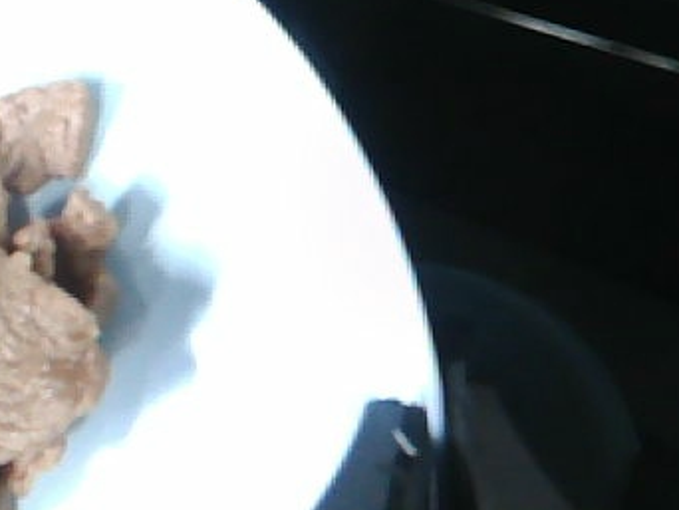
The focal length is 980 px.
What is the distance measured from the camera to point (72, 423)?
0.149m

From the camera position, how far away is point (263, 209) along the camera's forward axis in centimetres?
13.1

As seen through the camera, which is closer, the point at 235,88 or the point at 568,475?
the point at 235,88

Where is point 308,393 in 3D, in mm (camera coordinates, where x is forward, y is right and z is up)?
(131, -4, -18)

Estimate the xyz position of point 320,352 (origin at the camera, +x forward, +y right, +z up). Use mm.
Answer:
(129, -2, -13)

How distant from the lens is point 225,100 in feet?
0.427

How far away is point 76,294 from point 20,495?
0.101 feet

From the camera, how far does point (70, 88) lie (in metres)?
0.142

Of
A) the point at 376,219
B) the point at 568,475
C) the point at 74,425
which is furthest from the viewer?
the point at 568,475

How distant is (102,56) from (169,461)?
2.28 inches

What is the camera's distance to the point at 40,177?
0.483ft

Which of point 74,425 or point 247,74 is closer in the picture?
point 247,74

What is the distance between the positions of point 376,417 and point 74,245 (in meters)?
0.059

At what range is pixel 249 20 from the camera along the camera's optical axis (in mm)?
121

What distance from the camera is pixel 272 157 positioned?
0.128m

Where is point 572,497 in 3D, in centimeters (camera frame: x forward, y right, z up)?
(22.4, 5.4, -5.5)

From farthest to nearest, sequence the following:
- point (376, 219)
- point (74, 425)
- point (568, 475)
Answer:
1. point (568, 475)
2. point (74, 425)
3. point (376, 219)

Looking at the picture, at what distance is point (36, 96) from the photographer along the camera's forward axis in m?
0.144

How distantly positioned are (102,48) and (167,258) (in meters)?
0.031

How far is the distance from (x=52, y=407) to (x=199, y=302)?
0.96 inches

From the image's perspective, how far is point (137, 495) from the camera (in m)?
0.146

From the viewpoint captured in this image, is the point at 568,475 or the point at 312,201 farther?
the point at 568,475
